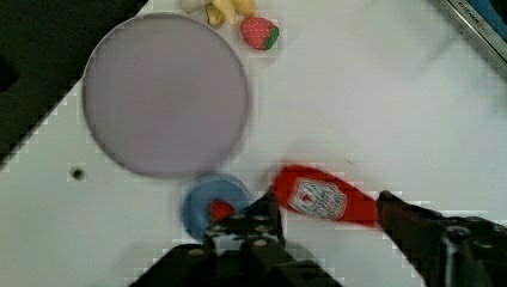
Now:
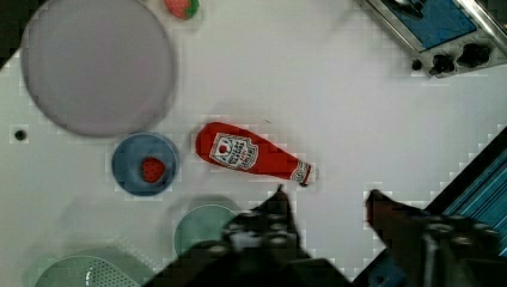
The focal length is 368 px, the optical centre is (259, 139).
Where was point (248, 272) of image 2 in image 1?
on the gripper
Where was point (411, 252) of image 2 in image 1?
on the gripper
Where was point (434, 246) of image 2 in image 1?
on the gripper
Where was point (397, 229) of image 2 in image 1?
on the gripper
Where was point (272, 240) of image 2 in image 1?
on the gripper
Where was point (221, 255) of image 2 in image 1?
on the gripper
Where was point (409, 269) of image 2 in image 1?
on the gripper
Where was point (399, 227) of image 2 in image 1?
on the gripper
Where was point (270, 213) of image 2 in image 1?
on the gripper
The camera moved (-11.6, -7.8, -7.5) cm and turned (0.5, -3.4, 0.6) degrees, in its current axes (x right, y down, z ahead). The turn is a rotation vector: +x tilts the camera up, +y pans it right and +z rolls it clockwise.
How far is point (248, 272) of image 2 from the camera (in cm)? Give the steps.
Match in image 1: it moves with the camera, so can't triangulate
Estimated depth ≈ 10.2 cm
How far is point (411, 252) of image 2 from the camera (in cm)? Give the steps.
Match in image 1: it moves with the camera, so can't triangulate
Estimated depth ≈ 13.6 cm
